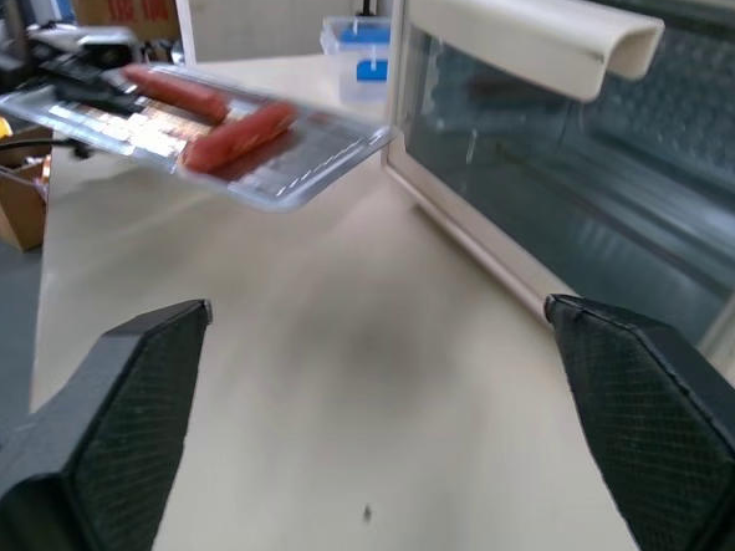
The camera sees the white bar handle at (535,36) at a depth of 194 millimetres.
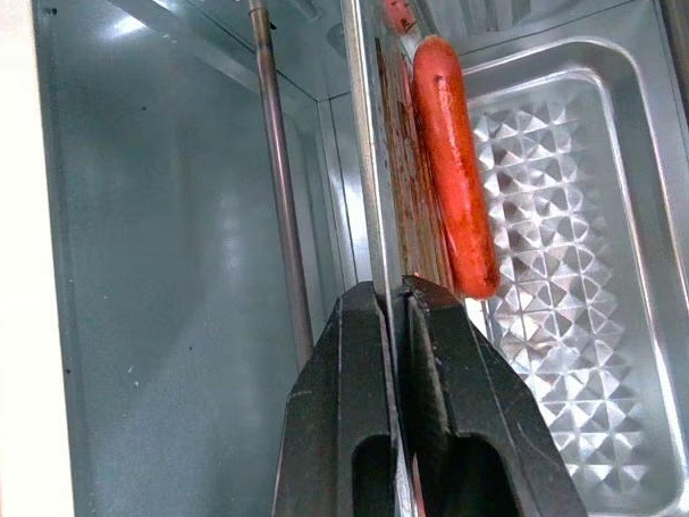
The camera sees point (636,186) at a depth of 219 millimetres.
